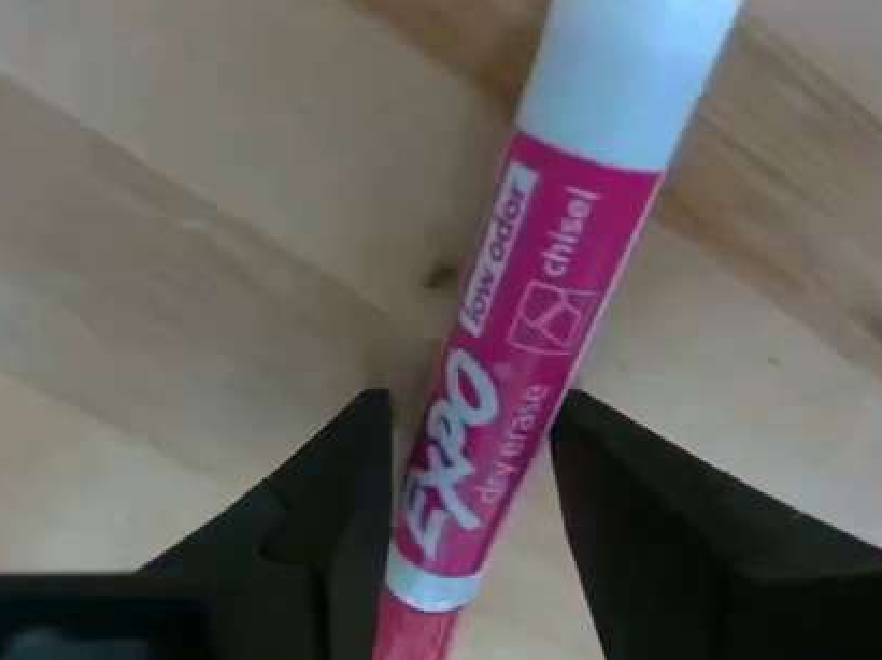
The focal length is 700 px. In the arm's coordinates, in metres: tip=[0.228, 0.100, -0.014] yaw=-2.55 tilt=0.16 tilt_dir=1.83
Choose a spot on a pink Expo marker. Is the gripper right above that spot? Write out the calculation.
Pink Expo marker: at (521, 334)
Where the gripper would land: (485, 425)
Error right in the image: about 0.003 m
Error up in the image: about 0.026 m
Image right, in the arm's axes = (cos(yaw), sin(yaw)) = (cos(-2.55), sin(-2.55)) = (-0.830, -0.558)
Image up, in the arm's axes = (-sin(yaw), cos(yaw)) = (0.558, -0.830)
Move = error right * image right + error up * image up = 0.003 * (-0.830, -0.558) + 0.026 * (0.558, -0.830) = (0.012, -0.023) m
Goal = tip + move = (0.228, 0.100) + (0.012, -0.023) = (0.240, 0.077) m
Length of the move = sqrt(0.012^2 + (-0.023)^2) = 0.026 m
Lined up (within 0.02 m)? 0.026 >= 0.02, so no
